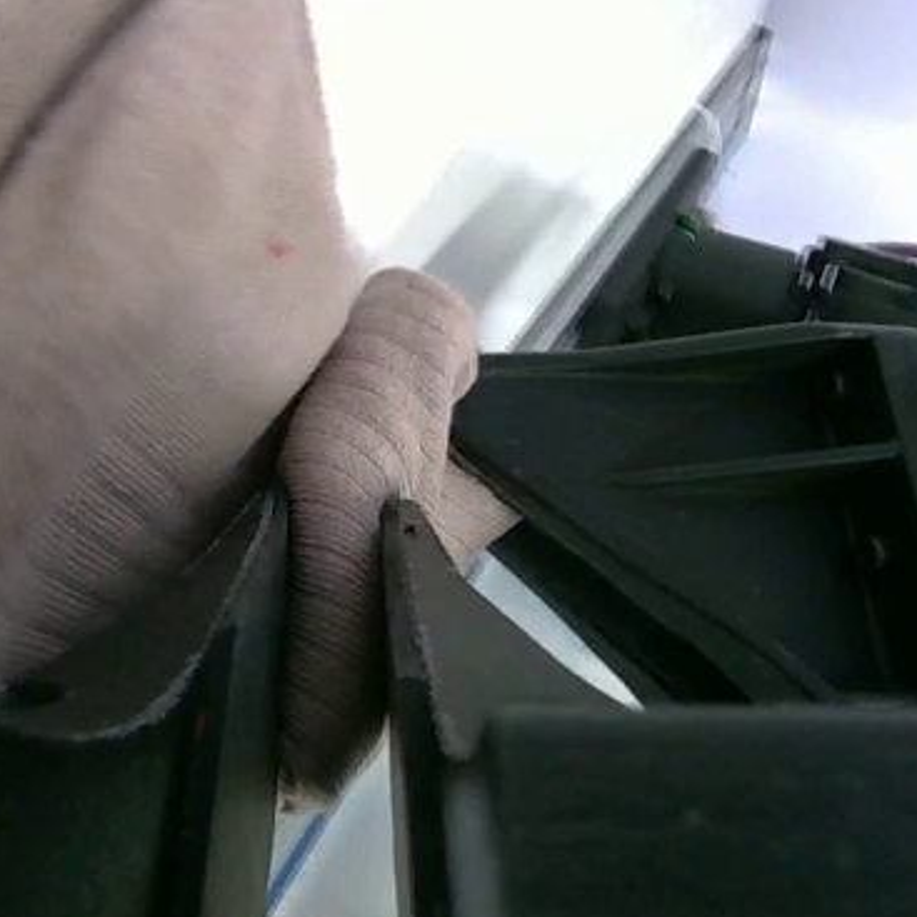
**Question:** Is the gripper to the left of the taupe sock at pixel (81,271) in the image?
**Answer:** no

